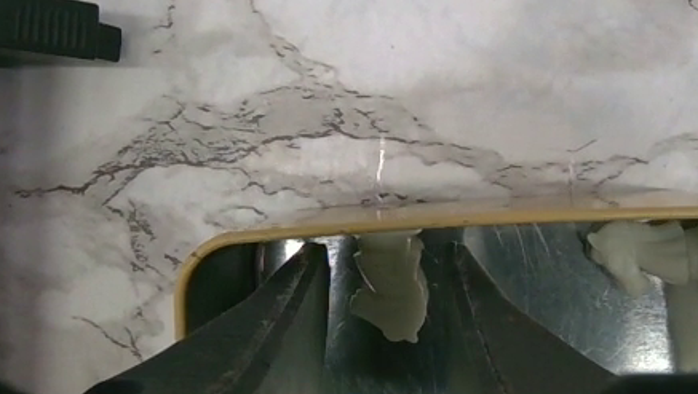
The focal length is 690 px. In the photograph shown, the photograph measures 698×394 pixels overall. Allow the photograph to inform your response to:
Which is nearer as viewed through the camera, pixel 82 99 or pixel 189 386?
pixel 189 386

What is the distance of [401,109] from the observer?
0.172 meters

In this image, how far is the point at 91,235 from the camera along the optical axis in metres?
0.187

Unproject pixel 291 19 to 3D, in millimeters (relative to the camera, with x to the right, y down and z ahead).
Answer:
(-14, -45, 175)

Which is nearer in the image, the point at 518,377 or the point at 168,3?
the point at 518,377

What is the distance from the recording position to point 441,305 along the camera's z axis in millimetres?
170

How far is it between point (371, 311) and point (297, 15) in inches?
3.00

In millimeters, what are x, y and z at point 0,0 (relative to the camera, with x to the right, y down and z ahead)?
(-73, -42, 152)

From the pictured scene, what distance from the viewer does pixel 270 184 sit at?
0.584 ft

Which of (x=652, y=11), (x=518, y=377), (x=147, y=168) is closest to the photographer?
(x=518, y=377)

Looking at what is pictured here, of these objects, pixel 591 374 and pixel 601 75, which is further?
pixel 601 75

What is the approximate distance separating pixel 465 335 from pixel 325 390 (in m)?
0.088

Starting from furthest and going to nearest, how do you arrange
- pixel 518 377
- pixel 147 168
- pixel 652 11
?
1. pixel 147 168
2. pixel 652 11
3. pixel 518 377

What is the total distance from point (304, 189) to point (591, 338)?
8.0 cm

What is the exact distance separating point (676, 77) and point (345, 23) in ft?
0.270

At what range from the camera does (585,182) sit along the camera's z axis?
0.165 metres

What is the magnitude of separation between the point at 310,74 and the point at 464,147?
1.68 inches

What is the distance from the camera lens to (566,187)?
166 mm

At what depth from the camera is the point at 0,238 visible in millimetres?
191

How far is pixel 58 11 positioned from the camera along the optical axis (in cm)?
15.8

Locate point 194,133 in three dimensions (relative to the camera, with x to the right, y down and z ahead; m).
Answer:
(-0.039, -0.016, 0.181)

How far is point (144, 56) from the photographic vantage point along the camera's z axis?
0.596ft
